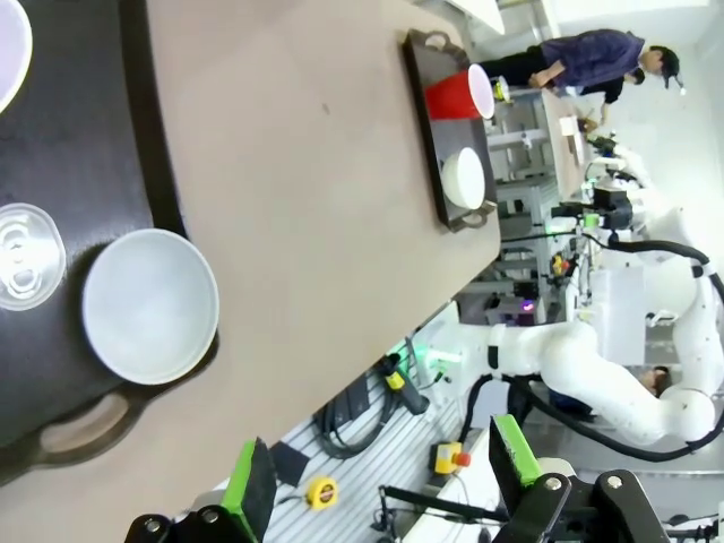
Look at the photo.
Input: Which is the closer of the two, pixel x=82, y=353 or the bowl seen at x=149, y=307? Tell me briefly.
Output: Pixel x=82, y=353, I think.
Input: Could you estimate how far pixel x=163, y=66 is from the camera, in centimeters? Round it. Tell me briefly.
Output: Close to 32cm.
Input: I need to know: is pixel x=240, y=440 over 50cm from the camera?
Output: no
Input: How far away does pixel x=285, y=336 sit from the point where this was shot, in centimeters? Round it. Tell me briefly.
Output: Its depth is about 44cm.
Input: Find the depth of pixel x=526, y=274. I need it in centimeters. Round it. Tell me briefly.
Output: Looks like 253cm.
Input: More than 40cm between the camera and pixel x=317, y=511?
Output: yes
